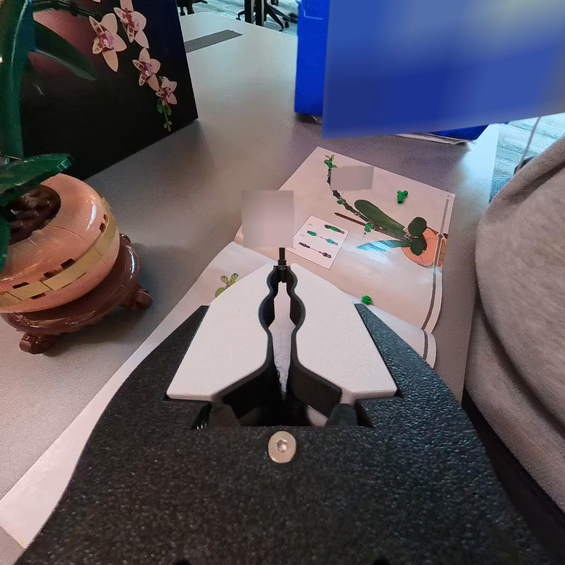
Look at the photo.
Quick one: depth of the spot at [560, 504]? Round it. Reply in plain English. It's about 15cm away.
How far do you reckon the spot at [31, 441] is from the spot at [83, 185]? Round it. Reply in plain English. Just about 14cm.
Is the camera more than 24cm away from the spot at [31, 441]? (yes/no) no
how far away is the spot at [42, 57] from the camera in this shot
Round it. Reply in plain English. 18cm or so.
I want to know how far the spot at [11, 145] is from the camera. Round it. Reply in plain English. Somewhere near 10cm.
